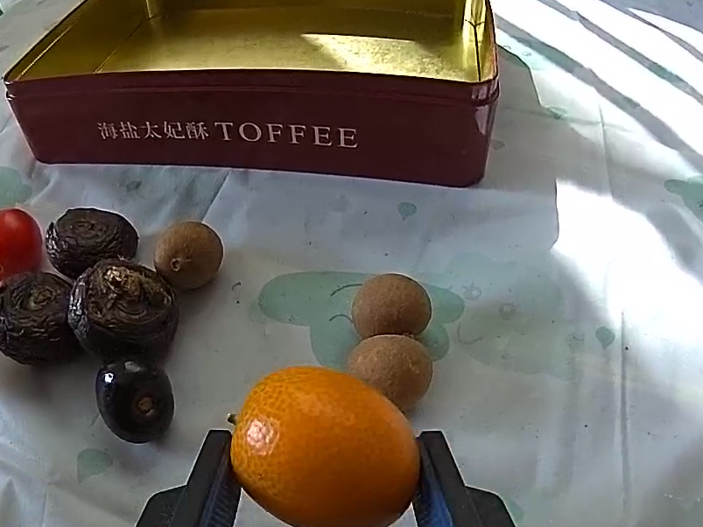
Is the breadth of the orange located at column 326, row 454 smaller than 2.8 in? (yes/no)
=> yes
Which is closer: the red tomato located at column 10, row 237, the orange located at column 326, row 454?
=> the orange
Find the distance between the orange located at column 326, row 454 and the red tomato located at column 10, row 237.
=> 0.17 m
